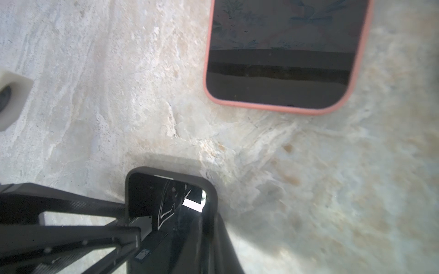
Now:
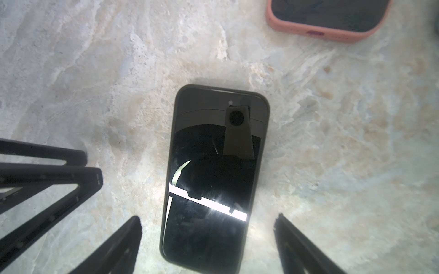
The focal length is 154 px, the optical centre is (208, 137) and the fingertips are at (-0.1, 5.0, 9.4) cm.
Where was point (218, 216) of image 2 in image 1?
out of view
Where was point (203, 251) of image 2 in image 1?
out of view
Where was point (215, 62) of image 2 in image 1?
[166, 139]
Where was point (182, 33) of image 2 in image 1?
[135, 111]
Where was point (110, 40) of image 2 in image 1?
[82, 120]
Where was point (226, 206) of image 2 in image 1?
out of view
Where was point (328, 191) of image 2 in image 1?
out of view
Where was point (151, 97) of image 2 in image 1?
[115, 173]
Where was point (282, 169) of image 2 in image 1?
[247, 267]
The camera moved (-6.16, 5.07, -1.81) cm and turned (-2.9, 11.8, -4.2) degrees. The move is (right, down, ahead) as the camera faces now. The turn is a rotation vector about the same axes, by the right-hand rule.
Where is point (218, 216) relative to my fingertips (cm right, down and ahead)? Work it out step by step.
Same point in image 1: out of view, so can't triangulate
Depth by eye ≈ 12.9 cm
Right of the camera ≈ 0.9 cm
Down from the camera ≈ 6.2 cm
Offset = (right, down, depth) − fingertips = (0.9, 6.2, 12.9) − (-0.1, 5.0, 9.4) = (1.0, 1.2, 3.5) cm
Between the fingers? no
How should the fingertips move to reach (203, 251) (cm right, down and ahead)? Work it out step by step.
Same point in image 1: out of view, so can't triangulate
Depth by eye ≈ 13.5 cm
Right of the camera ≈ -0.4 cm
Down from the camera ≈ 9.4 cm
Offset = (right, down, depth) − fingertips = (-0.4, 9.4, 13.5) − (-0.1, 5.0, 9.4) = (-0.3, 4.4, 4.1) cm
Between the fingers? no
